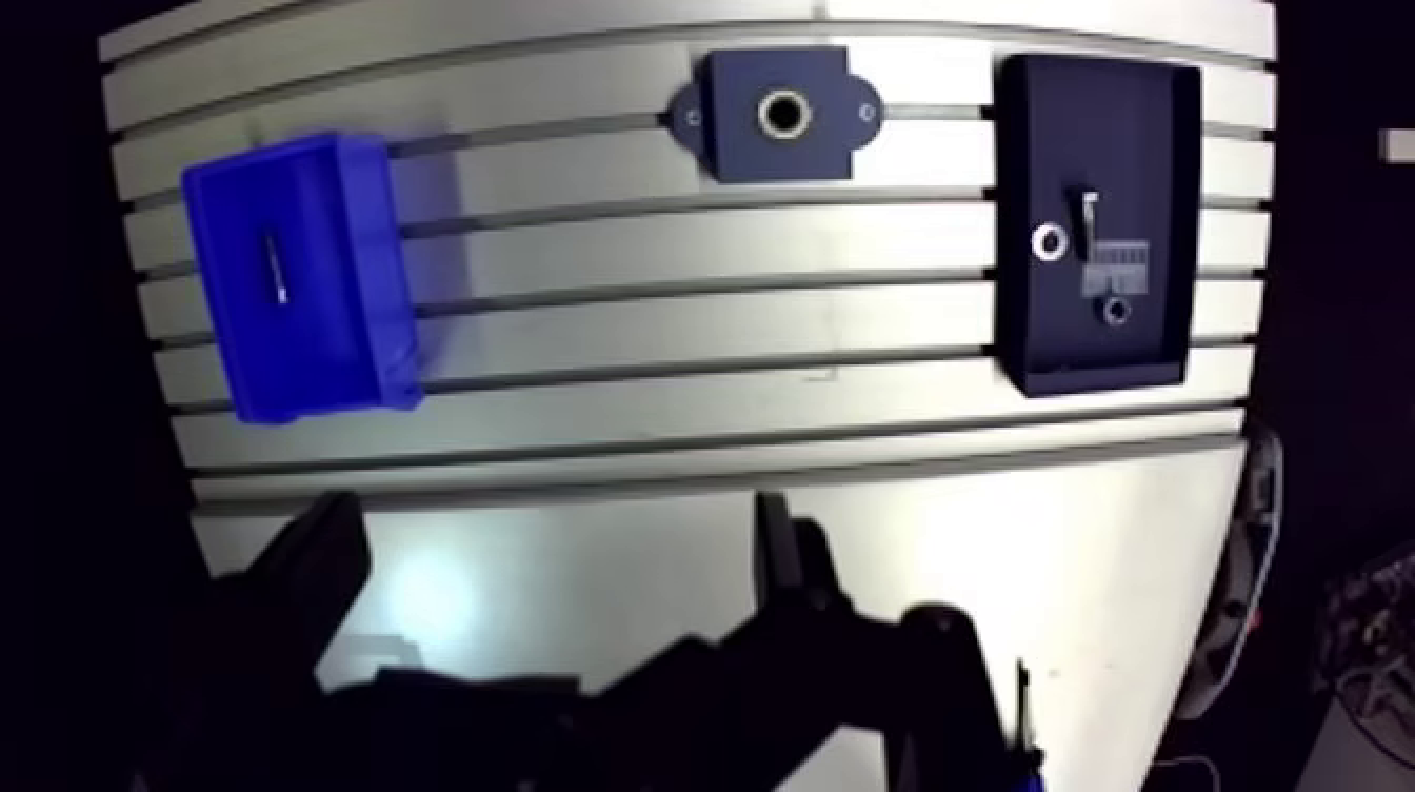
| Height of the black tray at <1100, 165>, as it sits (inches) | 1.2 |
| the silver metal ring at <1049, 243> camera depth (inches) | 17.9 |
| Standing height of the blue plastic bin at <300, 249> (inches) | 3.0 |
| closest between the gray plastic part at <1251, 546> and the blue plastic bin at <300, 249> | blue plastic bin |
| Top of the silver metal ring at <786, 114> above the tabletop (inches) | 1.1 |
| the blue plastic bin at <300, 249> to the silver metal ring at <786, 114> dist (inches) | 12.0 |
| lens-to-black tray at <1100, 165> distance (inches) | 17.2 |
